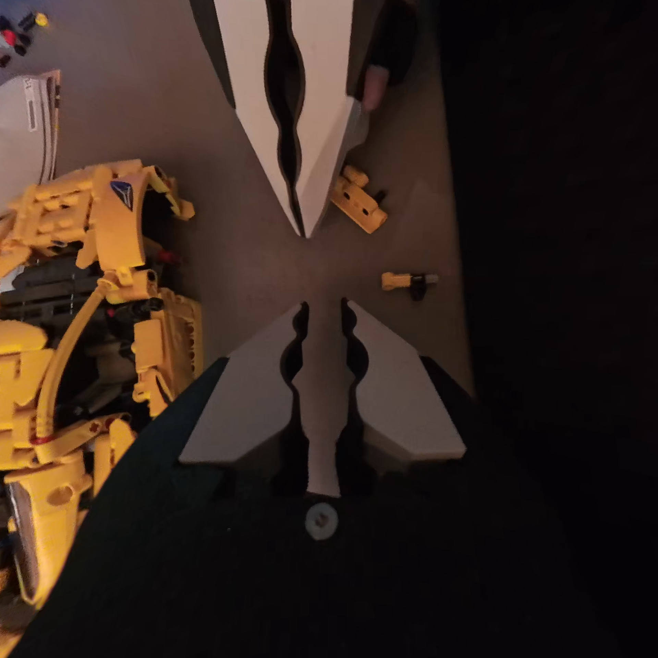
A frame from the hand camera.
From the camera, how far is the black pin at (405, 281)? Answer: 154 millimeters.
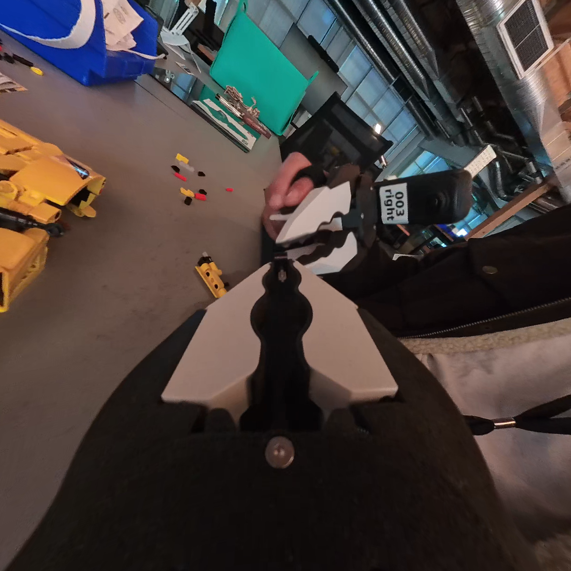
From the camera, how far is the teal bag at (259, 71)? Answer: 1063 millimeters.
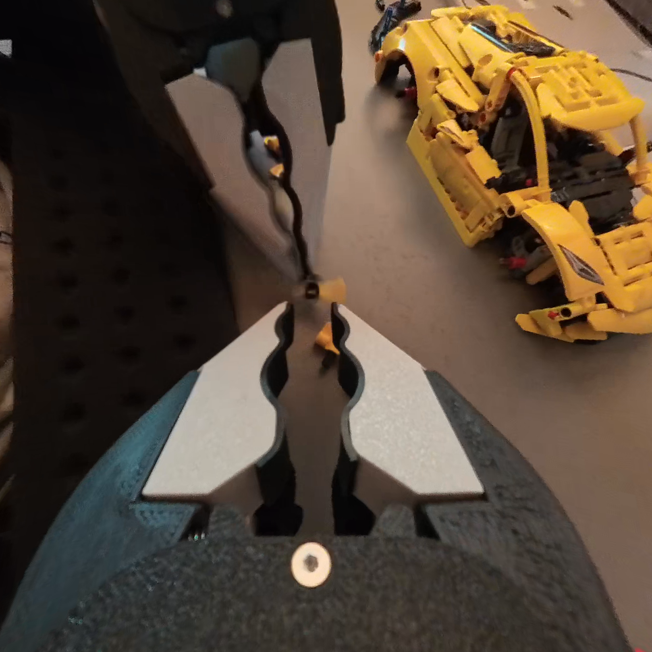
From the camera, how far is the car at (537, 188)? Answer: 197 millimeters.
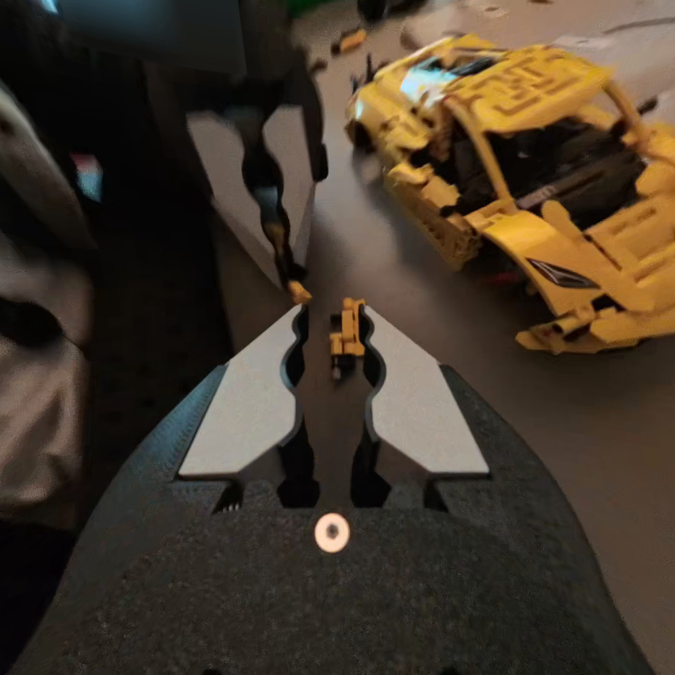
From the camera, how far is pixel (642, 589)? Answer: 116 millimeters.
